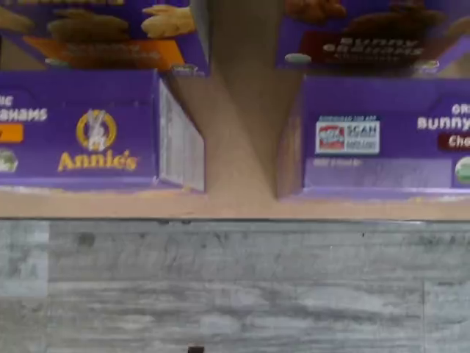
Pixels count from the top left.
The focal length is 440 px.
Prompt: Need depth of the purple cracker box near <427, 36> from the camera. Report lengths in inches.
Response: 11.7 in

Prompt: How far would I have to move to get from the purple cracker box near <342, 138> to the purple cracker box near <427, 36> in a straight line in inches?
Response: 6.6 in

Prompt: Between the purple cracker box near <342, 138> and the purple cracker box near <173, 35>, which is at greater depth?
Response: the purple cracker box near <173, 35>

